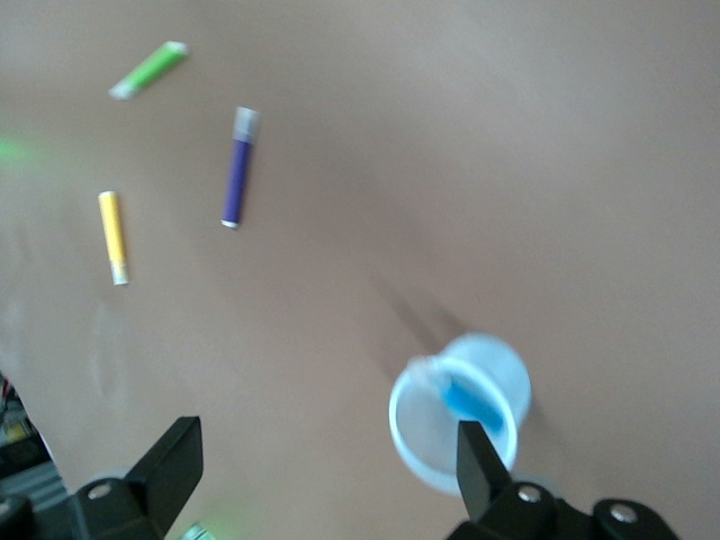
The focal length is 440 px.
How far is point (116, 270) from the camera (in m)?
0.61
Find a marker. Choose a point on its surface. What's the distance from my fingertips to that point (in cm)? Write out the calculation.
Where the fingertips would meet: pixel (334, 430), depth ≈ 16.4 cm
Marker: pixel (245, 117), depth ≈ 47.5 cm
Ahead = object depth - fingertip depth = 47.5 - 16.4 = 31.1 cm
Right of the fingertips ≈ -11.7 cm
Down from the fingertips ≈ -22.9 cm
Distance = sqrt(ahead^2 + right^2 + down^2) = sqrt(31.1^2 + (-11.7)^2 + (-22.9)^2) = 40.4 cm
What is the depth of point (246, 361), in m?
0.51
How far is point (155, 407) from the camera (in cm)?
60.5
